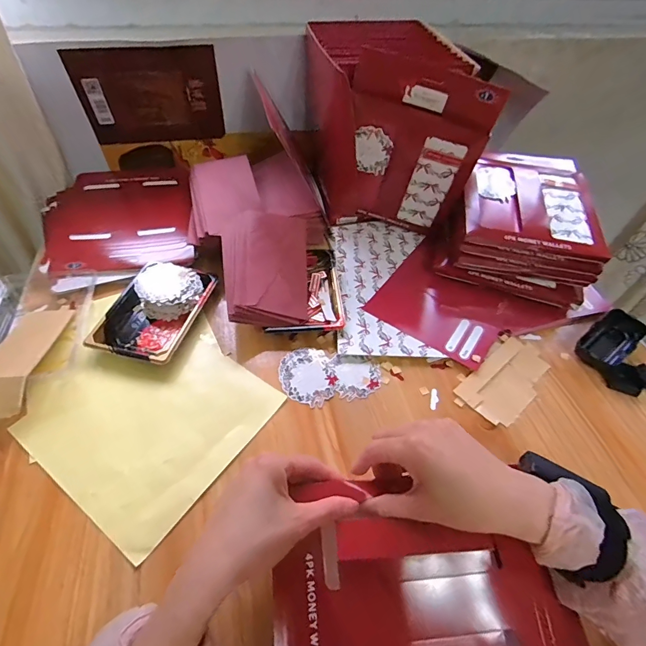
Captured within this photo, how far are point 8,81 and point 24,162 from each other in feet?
0.392

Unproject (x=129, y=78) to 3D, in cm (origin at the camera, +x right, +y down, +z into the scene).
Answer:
(-32.3, -40.9, 64.2)

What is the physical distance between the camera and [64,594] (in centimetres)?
33.3

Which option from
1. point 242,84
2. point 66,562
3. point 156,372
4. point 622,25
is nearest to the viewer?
point 66,562

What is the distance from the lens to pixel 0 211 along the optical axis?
683 mm

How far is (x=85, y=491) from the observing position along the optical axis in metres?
0.385

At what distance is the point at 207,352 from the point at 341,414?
0.192 m

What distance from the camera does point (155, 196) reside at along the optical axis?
743 mm

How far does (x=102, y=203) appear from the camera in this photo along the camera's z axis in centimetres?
70.8

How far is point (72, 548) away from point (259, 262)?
0.372 metres

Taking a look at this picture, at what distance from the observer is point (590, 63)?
953 mm

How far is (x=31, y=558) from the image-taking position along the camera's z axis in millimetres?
349

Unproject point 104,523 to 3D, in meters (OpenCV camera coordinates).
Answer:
(-0.210, 0.192, 0.368)

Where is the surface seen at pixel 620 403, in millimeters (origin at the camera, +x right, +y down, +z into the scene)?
(368, 99, 473)

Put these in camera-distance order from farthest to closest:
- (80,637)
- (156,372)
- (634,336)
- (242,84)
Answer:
(242,84) > (634,336) > (156,372) > (80,637)

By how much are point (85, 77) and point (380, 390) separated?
0.678 m

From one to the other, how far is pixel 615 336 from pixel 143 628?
0.648 meters

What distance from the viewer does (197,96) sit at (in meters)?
0.693

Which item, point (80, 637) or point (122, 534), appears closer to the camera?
point (80, 637)

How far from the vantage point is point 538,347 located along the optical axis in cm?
52.3

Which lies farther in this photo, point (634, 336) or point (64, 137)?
point (64, 137)

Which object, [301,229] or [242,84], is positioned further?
[242,84]

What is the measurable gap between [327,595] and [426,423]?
15.5 cm
